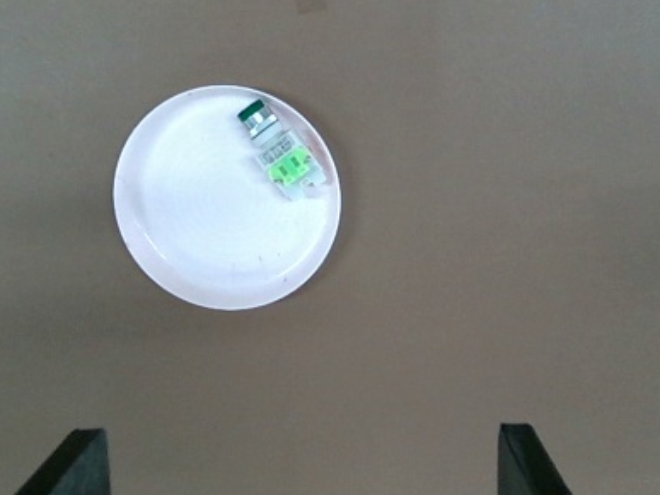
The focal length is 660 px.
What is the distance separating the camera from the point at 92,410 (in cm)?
61.5

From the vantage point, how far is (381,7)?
0.512 m

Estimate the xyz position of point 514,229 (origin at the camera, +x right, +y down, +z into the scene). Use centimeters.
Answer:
(15.5, -1.6, 55.3)

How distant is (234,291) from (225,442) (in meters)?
0.147

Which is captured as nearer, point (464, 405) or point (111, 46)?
point (111, 46)

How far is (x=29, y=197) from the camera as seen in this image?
1.862 ft

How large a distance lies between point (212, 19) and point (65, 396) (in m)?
0.359

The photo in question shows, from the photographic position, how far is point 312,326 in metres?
0.584

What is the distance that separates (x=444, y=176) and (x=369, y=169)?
6.3 cm

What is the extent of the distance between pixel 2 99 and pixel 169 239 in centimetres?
18.1

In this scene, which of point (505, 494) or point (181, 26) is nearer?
point (505, 494)

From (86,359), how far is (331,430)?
0.228m

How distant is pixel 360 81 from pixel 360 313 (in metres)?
0.198

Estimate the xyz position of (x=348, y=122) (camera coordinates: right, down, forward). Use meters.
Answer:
(0.016, -0.103, 0.537)

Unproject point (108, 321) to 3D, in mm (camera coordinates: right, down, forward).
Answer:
(-194, 64, 593)

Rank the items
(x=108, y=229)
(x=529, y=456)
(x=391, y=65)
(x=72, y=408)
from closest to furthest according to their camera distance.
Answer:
(x=529, y=456) < (x=391, y=65) < (x=108, y=229) < (x=72, y=408)

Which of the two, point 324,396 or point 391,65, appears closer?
point 391,65

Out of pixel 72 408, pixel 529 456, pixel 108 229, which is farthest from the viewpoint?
pixel 72 408

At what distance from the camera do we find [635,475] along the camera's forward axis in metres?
0.605

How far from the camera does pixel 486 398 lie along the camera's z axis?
59.3 cm

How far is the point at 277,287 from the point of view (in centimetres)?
56.5

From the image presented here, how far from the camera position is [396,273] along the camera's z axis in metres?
0.568

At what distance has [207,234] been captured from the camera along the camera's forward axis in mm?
565
